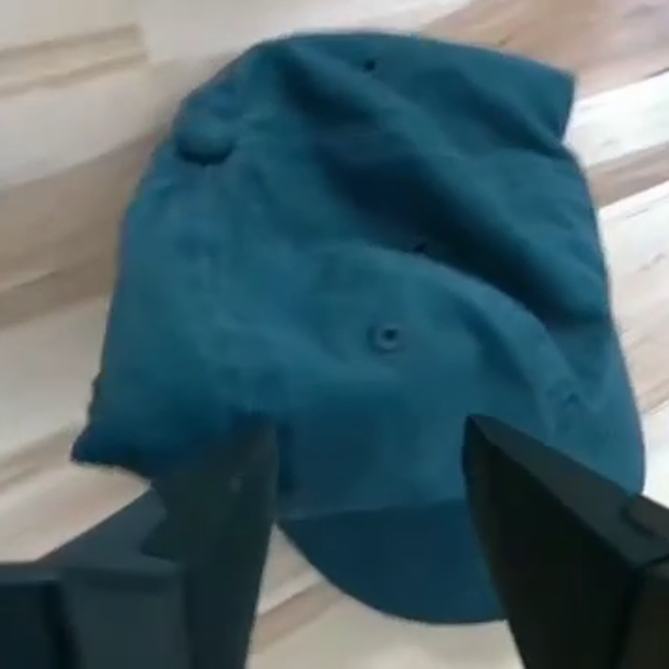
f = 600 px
How far forward until the jaws are level with the hat?
a) 4 cm b) 9 cm
Answer:
a
